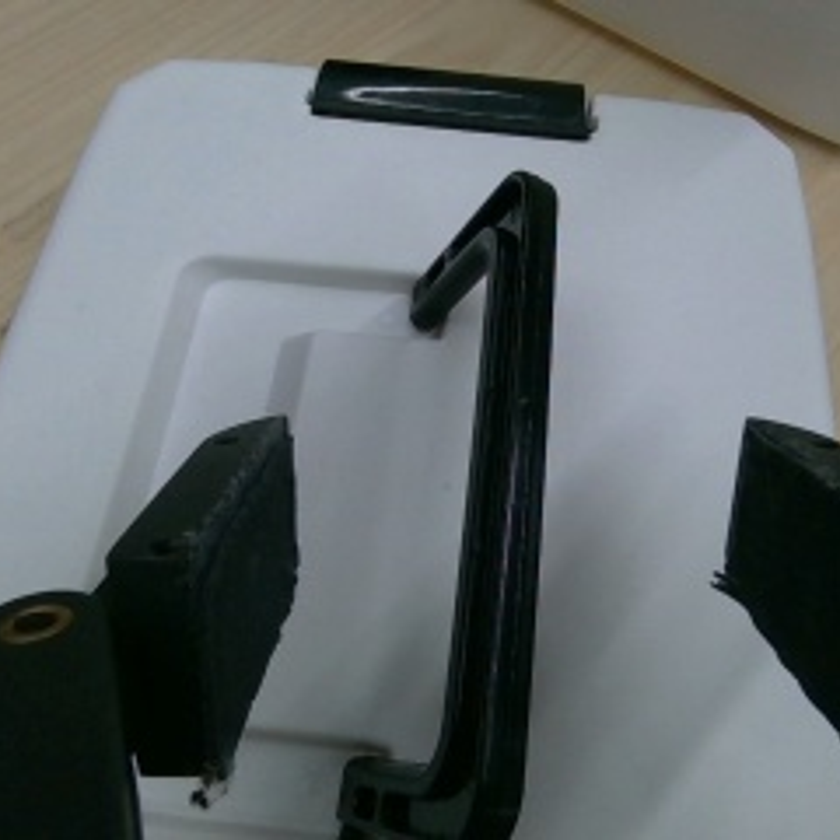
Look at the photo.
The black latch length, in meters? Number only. 0.068
